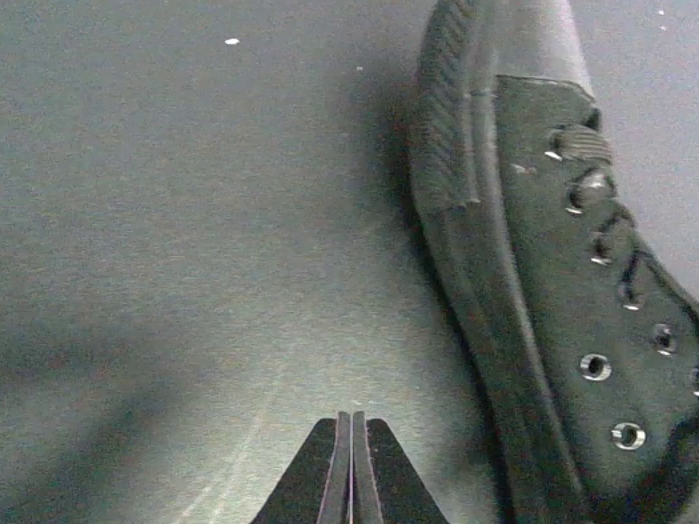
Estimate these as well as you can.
The z-distance from the camera to pixel (x=124, y=378) is 11.3 centimeters.
From where the picture was taken, pixel (x=57, y=124) is about 11.6 centimeters away.
Of pixel (x=212, y=56) and pixel (x=330, y=498), the one with the larger depth is pixel (x=212, y=56).
The z-distance from the camera to pixel (x=140, y=507) is 10.9 centimeters.
Pixel (x=470, y=111) is at a depth of 14.9 centimeters.
From the viewpoint of this photo, pixel (x=655, y=416) is 13.4 centimeters away.
